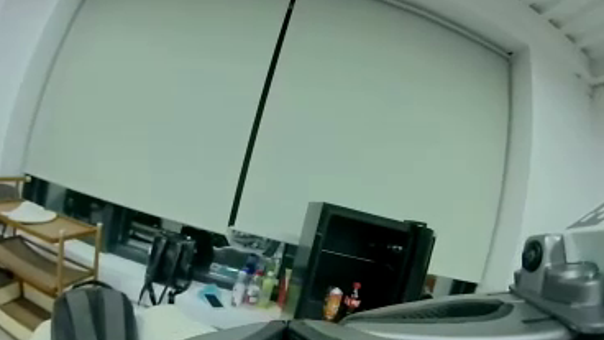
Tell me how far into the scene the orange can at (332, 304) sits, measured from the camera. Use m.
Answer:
0.927
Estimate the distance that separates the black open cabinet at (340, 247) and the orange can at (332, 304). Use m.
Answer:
0.235
